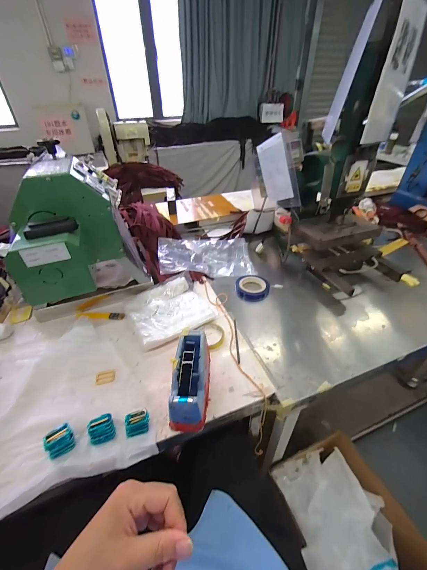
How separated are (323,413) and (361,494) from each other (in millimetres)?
358

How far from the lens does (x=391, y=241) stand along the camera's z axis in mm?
1159

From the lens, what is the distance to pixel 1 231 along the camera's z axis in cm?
117.0

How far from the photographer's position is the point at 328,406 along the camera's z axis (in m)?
1.111

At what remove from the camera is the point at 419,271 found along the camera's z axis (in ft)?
4.892

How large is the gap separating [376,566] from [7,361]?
3.699ft

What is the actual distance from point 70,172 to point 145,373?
1.773ft

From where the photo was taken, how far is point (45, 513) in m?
0.486

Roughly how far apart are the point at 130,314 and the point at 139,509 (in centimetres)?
55.1

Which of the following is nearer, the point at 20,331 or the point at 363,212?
the point at 20,331

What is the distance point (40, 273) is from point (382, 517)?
1205 mm

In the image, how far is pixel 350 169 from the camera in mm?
798

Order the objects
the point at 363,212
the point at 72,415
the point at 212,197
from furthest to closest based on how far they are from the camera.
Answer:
the point at 212,197, the point at 363,212, the point at 72,415

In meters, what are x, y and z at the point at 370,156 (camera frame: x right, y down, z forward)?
(0.494, -0.402, 0.796)

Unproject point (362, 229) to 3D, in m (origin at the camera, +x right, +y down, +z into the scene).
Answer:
(0.522, -0.195, 0.885)

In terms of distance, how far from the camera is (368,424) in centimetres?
112.8

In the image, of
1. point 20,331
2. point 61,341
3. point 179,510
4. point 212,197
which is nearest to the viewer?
point 179,510

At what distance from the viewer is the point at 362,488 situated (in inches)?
30.24

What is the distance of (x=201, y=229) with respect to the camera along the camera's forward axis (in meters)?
1.293

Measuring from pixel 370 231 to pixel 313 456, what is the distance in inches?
31.82

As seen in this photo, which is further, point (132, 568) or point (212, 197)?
point (212, 197)

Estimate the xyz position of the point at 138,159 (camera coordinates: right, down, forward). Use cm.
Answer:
(-59.9, -100.1, 202.0)

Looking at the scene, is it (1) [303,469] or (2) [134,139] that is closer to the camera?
(1) [303,469]
